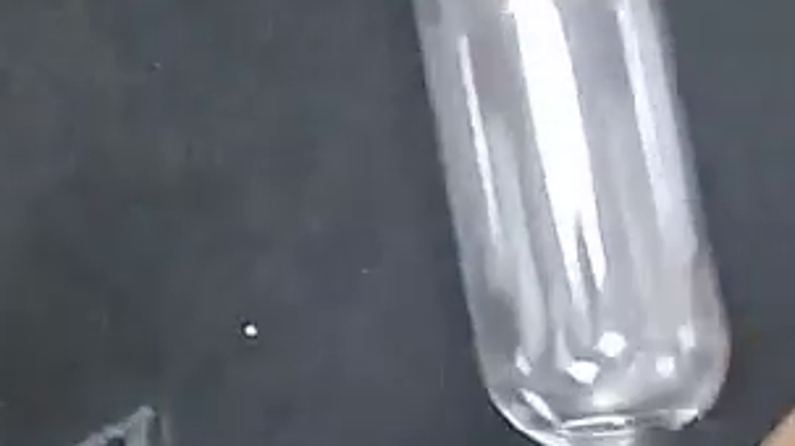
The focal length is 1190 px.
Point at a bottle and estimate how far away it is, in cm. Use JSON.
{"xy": [570, 179], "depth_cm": 20.6}
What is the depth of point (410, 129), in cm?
22.6
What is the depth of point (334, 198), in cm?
22.3
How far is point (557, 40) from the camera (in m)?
0.206
